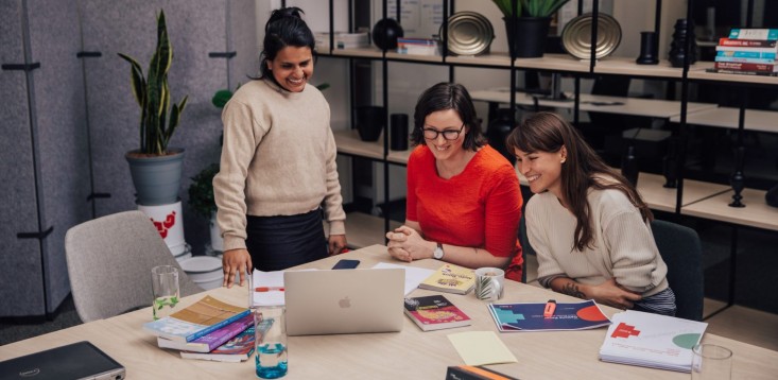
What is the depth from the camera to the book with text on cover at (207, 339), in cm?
180.1
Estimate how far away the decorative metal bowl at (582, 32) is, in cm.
341.8
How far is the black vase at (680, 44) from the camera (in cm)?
302.1
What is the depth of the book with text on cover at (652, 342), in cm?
179.3
